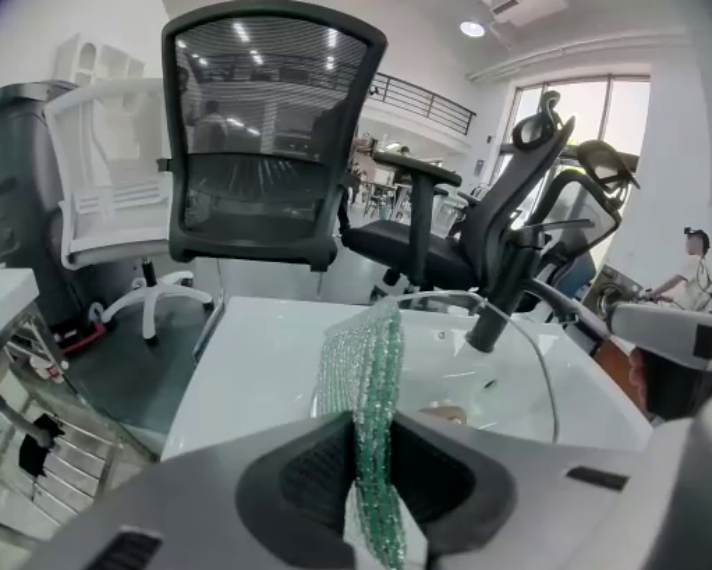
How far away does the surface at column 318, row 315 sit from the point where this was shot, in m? 0.262 metres
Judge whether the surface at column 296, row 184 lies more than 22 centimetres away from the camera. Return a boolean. True
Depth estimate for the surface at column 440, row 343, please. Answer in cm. 26.5 centimetres
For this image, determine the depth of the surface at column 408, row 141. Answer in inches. 190.0 inches
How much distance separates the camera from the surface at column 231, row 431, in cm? 12.7 centimetres
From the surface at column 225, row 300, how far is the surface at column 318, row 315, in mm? 909 millimetres
